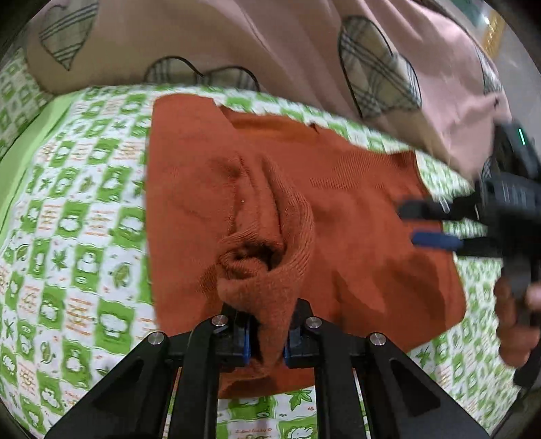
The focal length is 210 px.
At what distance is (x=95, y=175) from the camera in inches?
6.98

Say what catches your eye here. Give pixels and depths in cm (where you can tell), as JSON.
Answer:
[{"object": "green-and-white patterned sheet", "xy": [83, 236]}, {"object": "orange knitted sweater", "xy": [339, 202], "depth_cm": 21.9}]

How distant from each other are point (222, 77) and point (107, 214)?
25.9 cm

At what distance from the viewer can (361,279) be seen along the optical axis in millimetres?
194

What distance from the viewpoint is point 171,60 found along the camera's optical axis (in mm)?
234

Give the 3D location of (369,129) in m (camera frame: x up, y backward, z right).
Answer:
(0.170, -0.337, 0.184)

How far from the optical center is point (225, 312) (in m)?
0.09

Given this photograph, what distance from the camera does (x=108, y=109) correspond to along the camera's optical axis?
219 mm

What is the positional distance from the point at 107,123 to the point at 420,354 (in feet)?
1.65

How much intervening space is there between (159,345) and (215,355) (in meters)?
0.02

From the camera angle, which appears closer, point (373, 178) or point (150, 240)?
point (150, 240)

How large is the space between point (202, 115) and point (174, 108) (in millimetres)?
37

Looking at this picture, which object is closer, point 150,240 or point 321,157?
point 150,240

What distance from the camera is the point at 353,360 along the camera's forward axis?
2.47 inches

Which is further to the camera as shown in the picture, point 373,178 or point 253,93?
point 253,93

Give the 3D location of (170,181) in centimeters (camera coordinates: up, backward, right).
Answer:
(3.1, -15.7, -8.1)

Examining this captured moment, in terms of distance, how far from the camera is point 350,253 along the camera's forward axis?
204 millimetres

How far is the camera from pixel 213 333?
2.80 inches
